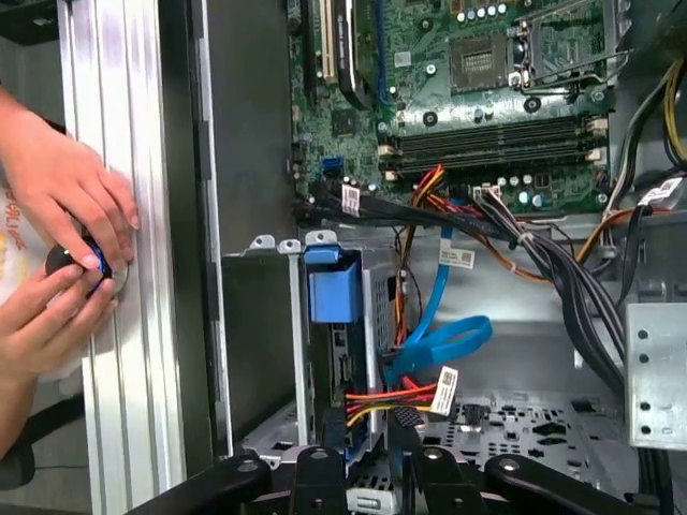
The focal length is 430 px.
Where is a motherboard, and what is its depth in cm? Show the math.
Pixel: (490, 90)
Edge pixels: (292, 108), (612, 108)
Size in the image = 612 - 292 = 320 px
Actual size ~ 24.6 cm
Distance = focal length * actual size / size in the image = 430 * 24.6 / 320 = 33.1 cm
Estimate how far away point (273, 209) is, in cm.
32.5
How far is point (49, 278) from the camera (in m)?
0.408
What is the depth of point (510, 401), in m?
0.338
